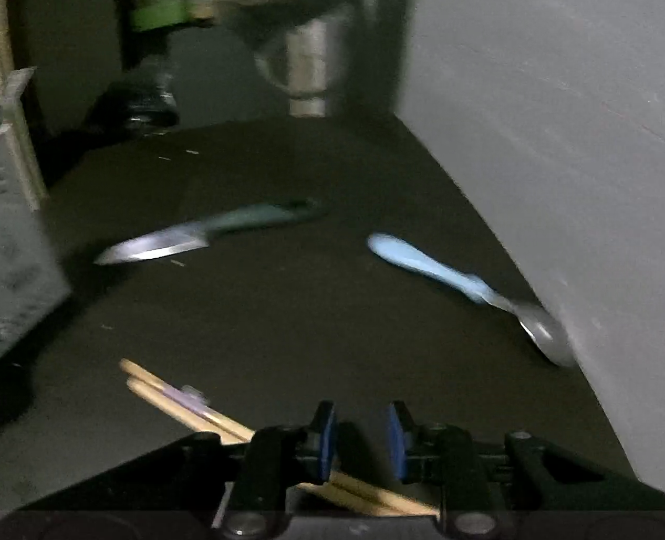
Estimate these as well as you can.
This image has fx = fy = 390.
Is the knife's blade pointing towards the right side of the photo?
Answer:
No, the knife's blade points to the left.
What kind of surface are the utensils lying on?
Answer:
They are lying on a dark, flat surface.
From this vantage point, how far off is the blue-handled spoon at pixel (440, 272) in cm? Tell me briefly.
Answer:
Its depth is about 25.3 centimetres.
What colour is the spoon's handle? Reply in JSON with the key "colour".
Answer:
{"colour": "light blue"}
